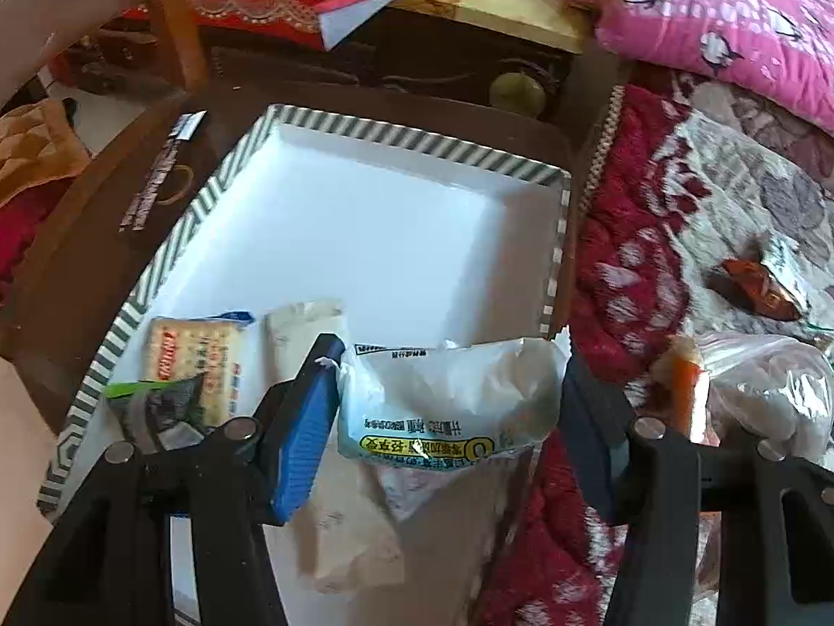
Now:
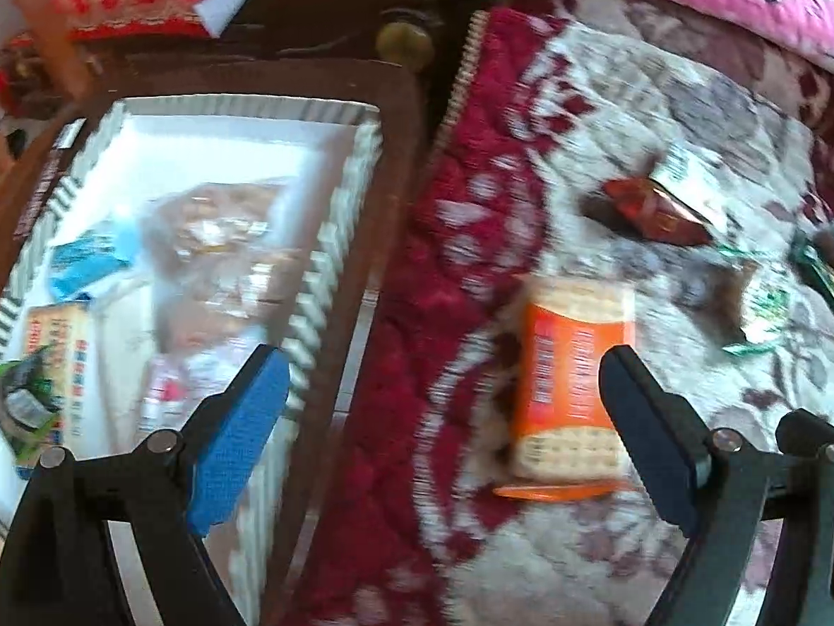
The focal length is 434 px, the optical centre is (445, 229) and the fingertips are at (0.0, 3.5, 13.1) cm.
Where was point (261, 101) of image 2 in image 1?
[450, 143]
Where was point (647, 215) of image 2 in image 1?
[762, 295]
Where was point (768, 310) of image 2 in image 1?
out of view
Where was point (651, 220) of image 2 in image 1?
[762, 298]
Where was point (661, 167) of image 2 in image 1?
[767, 254]
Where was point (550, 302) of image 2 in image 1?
[698, 359]
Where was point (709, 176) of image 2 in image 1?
[794, 263]
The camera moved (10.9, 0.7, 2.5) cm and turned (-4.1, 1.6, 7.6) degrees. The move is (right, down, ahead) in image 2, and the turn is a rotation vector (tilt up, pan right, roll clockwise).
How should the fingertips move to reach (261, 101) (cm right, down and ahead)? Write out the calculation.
Same point in image 1: (450, 143)
Lens distortion: too large to triangulate
Depth by eye ≈ 26.0 cm
Right of the camera ≈ -12.1 cm
Down from the camera ≈ -8.5 cm
From the fingertips = (right, down, depth) - fingertips = (-12.1, -8.5, 26.0) - (0.0, 3.5, 13.1) = (-12.1, -12.0, 12.9) cm
Between the fingers? no
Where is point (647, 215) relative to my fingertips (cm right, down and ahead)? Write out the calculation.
Same point in image 1: (762, 295)
Lens distortion: too large to triangulate
Depth by eye ≈ 23.6 cm
Right of the camera ≈ 11.9 cm
Down from the camera ≈ -0.8 cm
From the fingertips = (right, down, depth) - fingertips = (11.9, -0.8, 23.6) - (0.0, 3.5, 13.1) = (11.9, -4.3, 10.5) cm
Between the fingers? no
